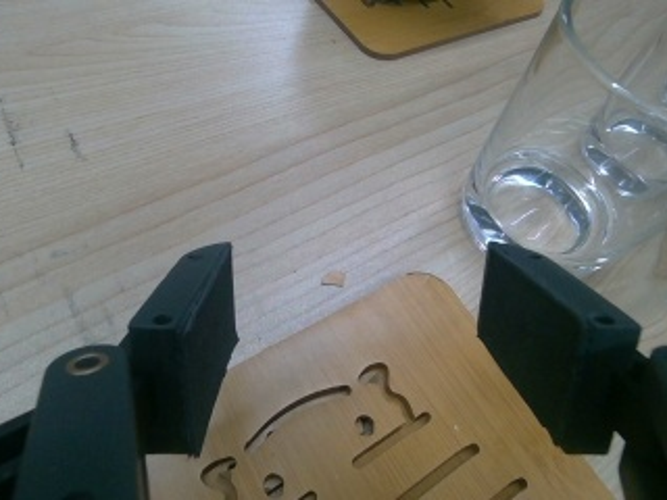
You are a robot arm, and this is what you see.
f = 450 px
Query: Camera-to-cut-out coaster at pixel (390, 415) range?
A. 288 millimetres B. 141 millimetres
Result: B
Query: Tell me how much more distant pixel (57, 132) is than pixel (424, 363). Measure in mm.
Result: 31 millimetres
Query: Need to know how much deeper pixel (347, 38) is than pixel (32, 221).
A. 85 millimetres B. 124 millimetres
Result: A
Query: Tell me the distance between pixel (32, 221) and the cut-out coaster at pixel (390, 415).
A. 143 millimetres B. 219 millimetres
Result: A
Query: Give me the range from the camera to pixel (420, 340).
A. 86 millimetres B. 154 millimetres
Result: B
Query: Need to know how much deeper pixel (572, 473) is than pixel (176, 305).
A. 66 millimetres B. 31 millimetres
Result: A
